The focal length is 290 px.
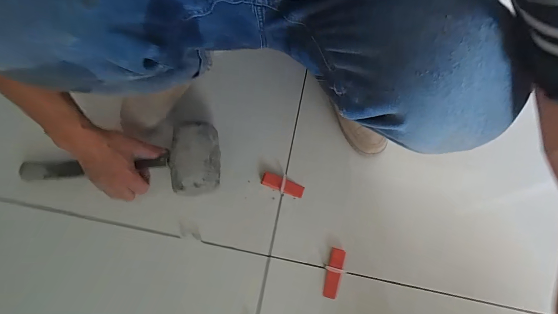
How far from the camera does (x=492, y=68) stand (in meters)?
0.178

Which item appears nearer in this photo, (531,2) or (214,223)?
(531,2)

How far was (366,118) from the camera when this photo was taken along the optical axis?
0.240m

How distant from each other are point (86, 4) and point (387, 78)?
0.203 metres

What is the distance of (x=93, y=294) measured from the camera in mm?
494

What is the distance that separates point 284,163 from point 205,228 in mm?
171

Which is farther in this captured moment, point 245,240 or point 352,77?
point 245,240

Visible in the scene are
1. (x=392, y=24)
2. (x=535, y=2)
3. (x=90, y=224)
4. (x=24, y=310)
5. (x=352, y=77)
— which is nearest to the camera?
(x=535, y=2)

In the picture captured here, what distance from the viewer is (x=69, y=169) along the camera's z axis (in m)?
0.525

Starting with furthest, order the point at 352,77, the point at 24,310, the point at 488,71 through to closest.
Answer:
the point at 24,310, the point at 352,77, the point at 488,71

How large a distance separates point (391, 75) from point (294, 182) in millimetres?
325

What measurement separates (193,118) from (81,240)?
0.258 m

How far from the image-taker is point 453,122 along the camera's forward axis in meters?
0.190

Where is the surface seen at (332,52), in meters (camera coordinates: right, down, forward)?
(0.048, -0.094, 0.261)

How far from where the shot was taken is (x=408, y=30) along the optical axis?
7.52 inches

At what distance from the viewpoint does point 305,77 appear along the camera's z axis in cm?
57.9

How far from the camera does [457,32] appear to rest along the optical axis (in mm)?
179

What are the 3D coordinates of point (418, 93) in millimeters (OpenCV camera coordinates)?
(90, -41, 188)

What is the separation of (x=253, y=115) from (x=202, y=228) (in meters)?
0.228

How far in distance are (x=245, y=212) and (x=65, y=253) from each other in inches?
10.58

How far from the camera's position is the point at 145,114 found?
49.2 cm

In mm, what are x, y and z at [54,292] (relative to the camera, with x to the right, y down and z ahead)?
(-329, 199, 429)

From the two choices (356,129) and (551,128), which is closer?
(551,128)
